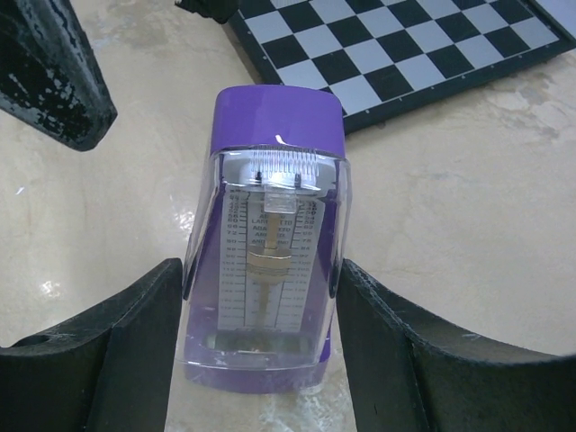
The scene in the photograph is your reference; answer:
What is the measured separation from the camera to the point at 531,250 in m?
0.33

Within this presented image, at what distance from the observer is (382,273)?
1.014 feet

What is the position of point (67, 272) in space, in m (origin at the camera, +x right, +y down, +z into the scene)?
(-0.166, 0.042, 0.282)

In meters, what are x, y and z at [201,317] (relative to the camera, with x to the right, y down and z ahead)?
(-0.029, 0.034, 0.130)

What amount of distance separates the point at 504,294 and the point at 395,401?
0.908 ft

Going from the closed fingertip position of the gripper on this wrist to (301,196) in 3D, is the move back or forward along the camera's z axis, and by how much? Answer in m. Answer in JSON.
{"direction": "back", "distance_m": 0.048}

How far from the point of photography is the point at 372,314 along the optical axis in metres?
0.10

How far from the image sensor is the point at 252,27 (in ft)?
1.25

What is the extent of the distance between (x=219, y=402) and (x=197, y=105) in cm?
25.2

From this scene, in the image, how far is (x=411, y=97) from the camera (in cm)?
36.1

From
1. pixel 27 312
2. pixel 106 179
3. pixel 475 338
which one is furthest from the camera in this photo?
pixel 106 179

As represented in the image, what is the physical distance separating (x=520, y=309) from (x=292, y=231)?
0.909 ft

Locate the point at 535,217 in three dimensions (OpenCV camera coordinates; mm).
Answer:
(211, 1, 345)

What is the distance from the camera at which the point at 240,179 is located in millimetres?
98

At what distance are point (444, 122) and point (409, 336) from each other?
13.55 inches

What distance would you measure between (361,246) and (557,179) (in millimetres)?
198

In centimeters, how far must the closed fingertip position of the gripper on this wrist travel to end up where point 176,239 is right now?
17.3

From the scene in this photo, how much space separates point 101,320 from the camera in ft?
0.27

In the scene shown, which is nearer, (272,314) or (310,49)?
(272,314)

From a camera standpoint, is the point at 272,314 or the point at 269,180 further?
the point at 272,314

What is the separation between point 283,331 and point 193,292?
33 millimetres

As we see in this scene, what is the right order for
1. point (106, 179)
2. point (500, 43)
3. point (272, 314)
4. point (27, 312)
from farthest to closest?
point (500, 43)
point (106, 179)
point (27, 312)
point (272, 314)

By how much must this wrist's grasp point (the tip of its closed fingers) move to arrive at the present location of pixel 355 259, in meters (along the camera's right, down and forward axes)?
(0.064, 0.006, 0.164)

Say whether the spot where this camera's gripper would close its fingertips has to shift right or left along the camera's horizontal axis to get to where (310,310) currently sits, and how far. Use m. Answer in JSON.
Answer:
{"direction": "right", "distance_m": 0.019}

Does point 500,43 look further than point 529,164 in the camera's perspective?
Yes

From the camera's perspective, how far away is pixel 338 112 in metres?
0.11

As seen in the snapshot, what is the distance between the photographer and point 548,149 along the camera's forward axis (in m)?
0.38
